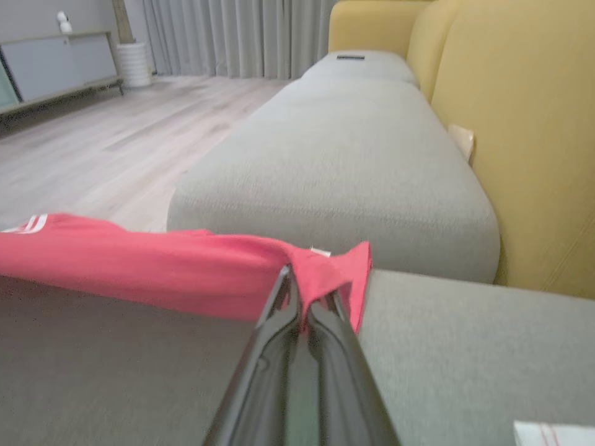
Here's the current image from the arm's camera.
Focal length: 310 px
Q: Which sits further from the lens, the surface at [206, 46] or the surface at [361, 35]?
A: surface at [206, 46]
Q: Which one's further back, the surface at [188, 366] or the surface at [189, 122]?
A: surface at [189, 122]
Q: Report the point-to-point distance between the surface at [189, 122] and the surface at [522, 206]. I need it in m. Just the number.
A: 2.01
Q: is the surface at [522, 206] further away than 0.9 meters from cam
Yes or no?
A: No
